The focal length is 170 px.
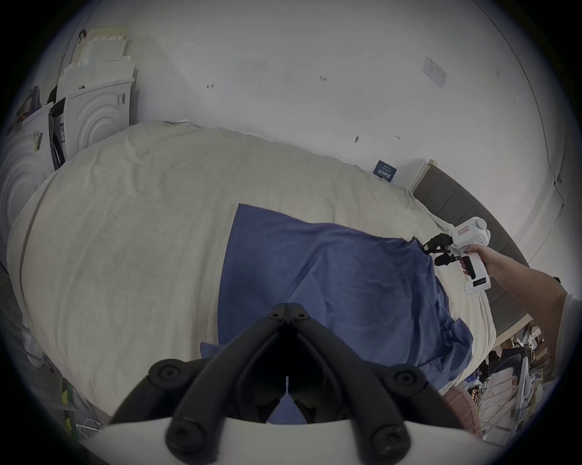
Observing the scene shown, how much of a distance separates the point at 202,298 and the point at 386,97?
128.7cm

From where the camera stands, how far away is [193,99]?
0.74m

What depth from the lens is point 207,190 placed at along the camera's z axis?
0.37m

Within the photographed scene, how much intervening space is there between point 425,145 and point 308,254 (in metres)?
1.32

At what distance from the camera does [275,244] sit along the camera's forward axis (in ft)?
1.04

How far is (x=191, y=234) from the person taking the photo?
0.27 m

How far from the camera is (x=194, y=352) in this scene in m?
0.15

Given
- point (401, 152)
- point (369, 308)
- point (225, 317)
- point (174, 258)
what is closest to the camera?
point (225, 317)

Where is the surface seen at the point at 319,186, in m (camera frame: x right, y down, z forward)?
(0.094, -0.159, 0.567)

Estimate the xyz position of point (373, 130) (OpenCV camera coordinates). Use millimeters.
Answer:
(528, -660, 895)

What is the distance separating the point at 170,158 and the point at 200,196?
24.7 cm

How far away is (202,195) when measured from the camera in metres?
0.35

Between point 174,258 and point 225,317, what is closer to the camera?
point 225,317

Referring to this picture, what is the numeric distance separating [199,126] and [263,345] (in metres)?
1.06

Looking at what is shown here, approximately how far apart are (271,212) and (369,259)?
0.25m

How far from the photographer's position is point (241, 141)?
0.71 metres

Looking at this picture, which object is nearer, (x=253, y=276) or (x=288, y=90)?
(x=253, y=276)

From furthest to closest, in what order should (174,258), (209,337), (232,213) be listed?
(232,213), (174,258), (209,337)

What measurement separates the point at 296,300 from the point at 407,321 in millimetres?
249

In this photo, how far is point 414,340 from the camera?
242 mm

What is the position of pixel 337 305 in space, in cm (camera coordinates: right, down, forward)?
(7.7, 12.0, 26.2)

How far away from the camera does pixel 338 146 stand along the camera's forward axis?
0.98 metres

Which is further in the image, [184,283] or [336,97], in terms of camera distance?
[336,97]
